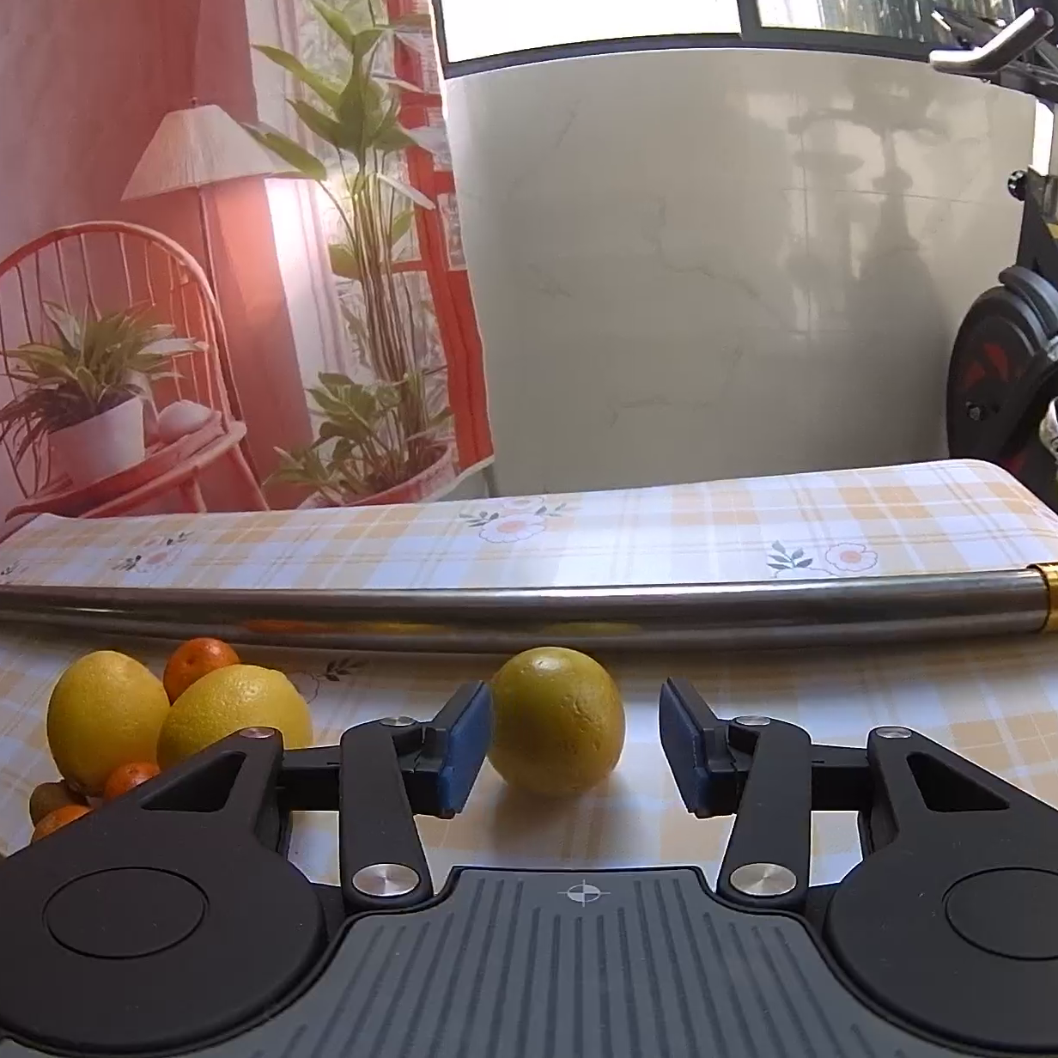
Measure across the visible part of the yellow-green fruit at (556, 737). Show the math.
True size ≈ 4.7 cm
Opposite edges: (554, 798), (560, 648)
Size in the image = √((560 - 554)² + (798 - 648)²) = 150 px
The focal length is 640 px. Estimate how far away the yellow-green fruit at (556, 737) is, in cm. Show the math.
Distance from the camera = focal length · true size / size in the image = 640 · 4.7 / 150 = 20.1 cm
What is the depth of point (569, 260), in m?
1.199
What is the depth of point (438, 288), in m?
1.049
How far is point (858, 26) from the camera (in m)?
0.973
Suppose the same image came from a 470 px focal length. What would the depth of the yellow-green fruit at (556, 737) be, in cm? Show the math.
Distance from the camera = focal length · true size / size in the image = 470 · 4.7 / 150 = 14.7 cm
